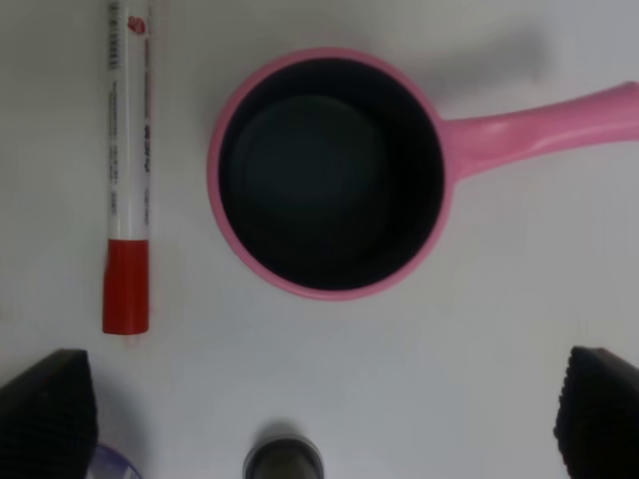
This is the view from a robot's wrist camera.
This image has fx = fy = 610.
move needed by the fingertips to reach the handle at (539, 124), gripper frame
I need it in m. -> 0.076 m to the right, 0.029 m up and 0.108 m forward.
